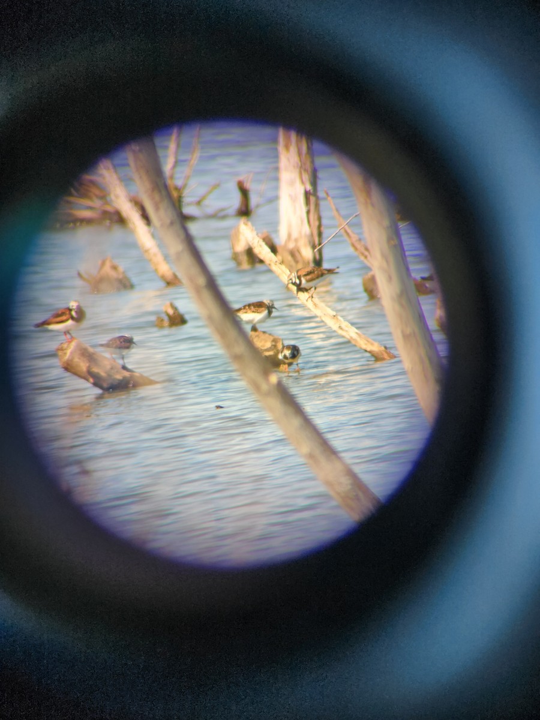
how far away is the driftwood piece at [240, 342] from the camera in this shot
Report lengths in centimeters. That's 389 cm.
